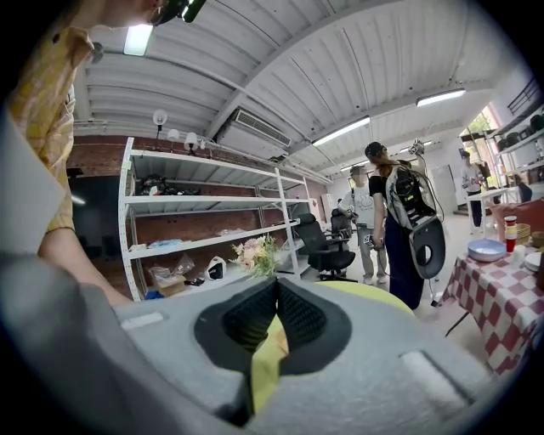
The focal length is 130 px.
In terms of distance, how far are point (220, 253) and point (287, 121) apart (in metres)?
2.735

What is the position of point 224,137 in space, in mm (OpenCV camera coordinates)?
(-859, -1380, 1989)

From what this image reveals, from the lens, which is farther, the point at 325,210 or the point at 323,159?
the point at 325,210

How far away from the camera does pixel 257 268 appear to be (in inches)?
16.47

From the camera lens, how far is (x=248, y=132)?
6.745ft

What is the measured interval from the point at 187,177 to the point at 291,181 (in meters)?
1.985

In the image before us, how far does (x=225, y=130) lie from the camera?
6.216ft

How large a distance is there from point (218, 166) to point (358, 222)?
6.582ft

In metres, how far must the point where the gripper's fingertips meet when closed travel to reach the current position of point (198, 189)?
1.476

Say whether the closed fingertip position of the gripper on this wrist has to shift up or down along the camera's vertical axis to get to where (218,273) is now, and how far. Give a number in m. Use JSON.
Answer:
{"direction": "down", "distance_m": 0.589}

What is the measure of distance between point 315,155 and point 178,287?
15.225 ft

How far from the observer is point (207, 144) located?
200.6 cm

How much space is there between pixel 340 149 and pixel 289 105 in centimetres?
270.1

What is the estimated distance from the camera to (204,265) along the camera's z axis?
1655 mm

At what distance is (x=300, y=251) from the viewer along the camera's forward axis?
3110 millimetres

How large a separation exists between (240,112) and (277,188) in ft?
6.328

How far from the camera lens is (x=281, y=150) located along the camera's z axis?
286.3 cm

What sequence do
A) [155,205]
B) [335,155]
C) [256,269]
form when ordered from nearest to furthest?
1. [256,269]
2. [155,205]
3. [335,155]

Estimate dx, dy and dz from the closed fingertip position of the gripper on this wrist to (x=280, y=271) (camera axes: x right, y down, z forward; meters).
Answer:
(0.152, 1.050, 2.283)

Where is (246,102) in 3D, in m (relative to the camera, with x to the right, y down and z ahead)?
(-0.443, -1.886, 1.716)

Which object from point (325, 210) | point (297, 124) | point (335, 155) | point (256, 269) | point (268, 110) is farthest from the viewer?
point (325, 210)

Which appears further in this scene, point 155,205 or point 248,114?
point 248,114

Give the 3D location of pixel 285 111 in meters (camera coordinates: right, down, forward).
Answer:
(0.222, -1.971, 2.053)

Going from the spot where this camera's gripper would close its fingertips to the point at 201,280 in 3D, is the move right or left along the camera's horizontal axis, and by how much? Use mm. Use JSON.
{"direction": "left", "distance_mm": 733}

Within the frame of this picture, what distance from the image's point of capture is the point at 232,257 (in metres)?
2.035

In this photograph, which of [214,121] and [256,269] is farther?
[214,121]

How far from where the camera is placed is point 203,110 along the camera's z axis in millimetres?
1630
